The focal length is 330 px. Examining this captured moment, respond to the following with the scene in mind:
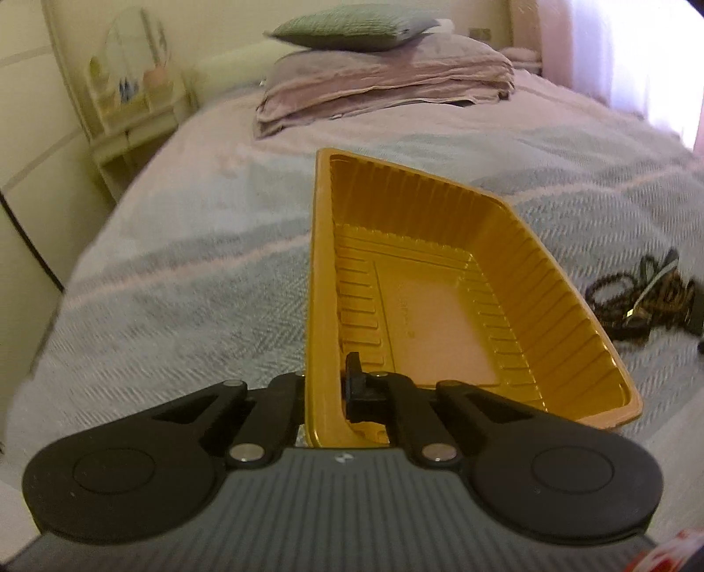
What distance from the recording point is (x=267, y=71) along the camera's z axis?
1.366m

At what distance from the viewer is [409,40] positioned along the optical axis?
724 mm

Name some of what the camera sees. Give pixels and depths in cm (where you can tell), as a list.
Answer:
- golden plastic tray [519, 281]: 24.6 cm
- mirror [130, 45]

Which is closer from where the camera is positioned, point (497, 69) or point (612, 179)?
point (612, 179)

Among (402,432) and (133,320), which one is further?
(133,320)

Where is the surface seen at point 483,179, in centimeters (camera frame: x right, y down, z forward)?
(19.6, -14.2, 42.0)

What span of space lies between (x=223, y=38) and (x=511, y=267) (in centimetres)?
192.6

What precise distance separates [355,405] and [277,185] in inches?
18.09

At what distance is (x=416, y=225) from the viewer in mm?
304

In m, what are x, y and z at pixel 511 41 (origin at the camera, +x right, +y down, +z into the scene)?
(1.143, -1.638, 1.589)

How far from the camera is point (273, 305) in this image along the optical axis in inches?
12.94

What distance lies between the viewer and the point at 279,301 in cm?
33.0

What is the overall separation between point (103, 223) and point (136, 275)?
160.8cm

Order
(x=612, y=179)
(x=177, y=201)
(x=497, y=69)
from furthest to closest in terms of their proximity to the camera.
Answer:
(x=497, y=69), (x=177, y=201), (x=612, y=179)

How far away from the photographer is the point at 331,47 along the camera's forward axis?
75.0 cm

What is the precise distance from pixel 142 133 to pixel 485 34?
217.8 cm

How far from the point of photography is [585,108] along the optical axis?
0.668 m

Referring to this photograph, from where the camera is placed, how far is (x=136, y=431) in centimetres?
5.9
